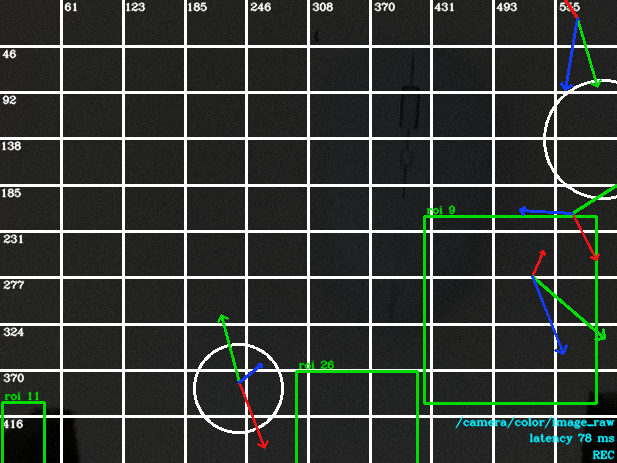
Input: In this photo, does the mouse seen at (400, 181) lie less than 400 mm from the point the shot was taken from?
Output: yes
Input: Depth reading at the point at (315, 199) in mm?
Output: The camera is 280 mm from the point at (315, 199).
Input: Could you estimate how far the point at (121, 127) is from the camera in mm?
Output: That's 282 mm.
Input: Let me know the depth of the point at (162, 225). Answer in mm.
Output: 282 mm, roughly.
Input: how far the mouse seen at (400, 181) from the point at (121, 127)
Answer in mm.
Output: approx 110 mm
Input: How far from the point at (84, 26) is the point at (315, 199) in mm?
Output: It comes to 111 mm.
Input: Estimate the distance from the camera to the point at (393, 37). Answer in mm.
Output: The depth is 278 mm.
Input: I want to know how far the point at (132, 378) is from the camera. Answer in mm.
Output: 283 mm.
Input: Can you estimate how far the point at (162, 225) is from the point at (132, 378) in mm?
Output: They're about 61 mm apart.
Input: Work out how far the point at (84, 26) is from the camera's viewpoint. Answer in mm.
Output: 283 mm or so.
